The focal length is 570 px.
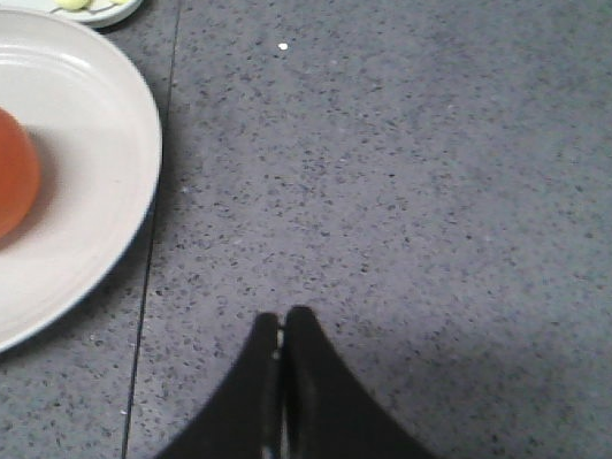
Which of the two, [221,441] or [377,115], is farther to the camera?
[377,115]

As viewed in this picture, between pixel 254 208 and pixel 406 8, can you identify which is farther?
pixel 406 8

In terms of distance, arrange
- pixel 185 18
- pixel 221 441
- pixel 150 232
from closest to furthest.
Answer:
pixel 221 441 → pixel 150 232 → pixel 185 18

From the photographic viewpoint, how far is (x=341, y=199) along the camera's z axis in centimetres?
28.9

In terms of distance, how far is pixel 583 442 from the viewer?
0.806ft

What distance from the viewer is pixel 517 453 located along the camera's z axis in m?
0.24

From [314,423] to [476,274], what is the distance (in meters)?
0.21

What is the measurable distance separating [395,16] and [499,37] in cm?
6.4

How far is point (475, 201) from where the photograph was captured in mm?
293

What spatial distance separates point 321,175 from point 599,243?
0.14 metres

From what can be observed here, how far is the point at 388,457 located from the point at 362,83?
11.03 inches

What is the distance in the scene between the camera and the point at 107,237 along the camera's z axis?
0.27 metres

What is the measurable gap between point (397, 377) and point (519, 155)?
0.14 meters

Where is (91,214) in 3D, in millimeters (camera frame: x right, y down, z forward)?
(-105, -7, 275)

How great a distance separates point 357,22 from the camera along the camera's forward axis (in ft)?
1.13

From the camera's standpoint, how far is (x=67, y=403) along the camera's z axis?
24.0cm

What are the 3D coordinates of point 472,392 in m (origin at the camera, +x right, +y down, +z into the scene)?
(0.071, 0.070, 0.252)

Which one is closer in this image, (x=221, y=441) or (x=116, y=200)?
(x=221, y=441)

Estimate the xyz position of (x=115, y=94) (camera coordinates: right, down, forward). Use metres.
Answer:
(-0.101, -0.071, 0.294)

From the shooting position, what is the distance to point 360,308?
26.5 centimetres

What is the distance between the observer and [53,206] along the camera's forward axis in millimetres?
278

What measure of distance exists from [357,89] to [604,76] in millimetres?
145

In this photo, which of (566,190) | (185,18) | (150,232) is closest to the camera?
(150,232)
